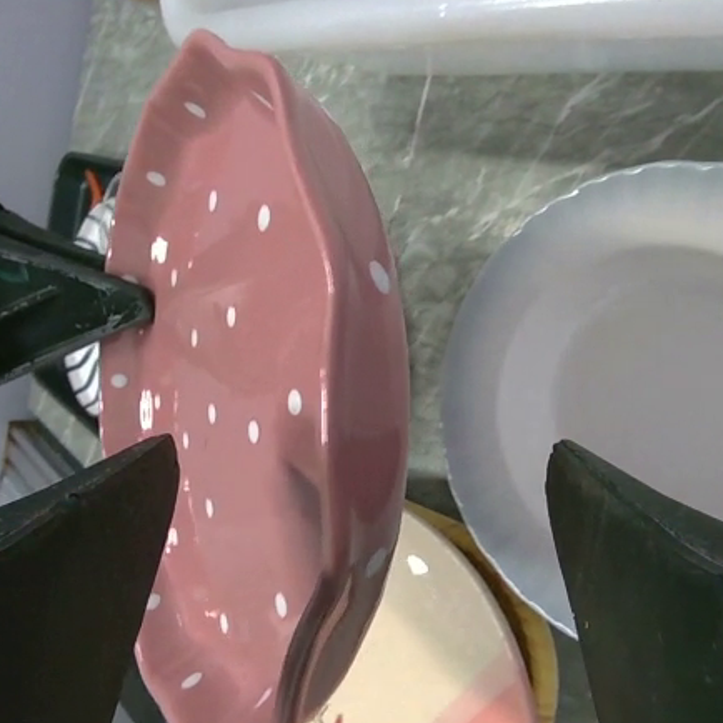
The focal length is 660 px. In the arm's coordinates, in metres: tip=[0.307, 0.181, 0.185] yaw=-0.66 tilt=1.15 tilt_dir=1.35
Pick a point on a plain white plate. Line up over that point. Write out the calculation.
Plain white plate: at (668, 359)
Spot straight below the gripper: (655, 443)
Error right in the image ≈ 0.007 m
Error up in the image ≈ 0.035 m
Image right, in the arm's axes = (cos(yaw), sin(yaw)) = (cos(-0.66), sin(-0.66)) = (0.790, -0.613)
Image up, in the arm's axes = (-sin(yaw), cos(yaw)) = (0.613, 0.790)
Move = error right × image right + error up × image up = 0.007 × (0.790, -0.613) + 0.035 × (0.613, 0.790) = (0.027, 0.023) m
Target = tip + move = (0.307, 0.181) + (0.027, 0.023) = (0.334, 0.204) m
Length of the move = √(0.027² + 0.023²) = 0.035 m
Lined up to begin with (within 0.02 m)? 0.035 ≥ 0.02, so no
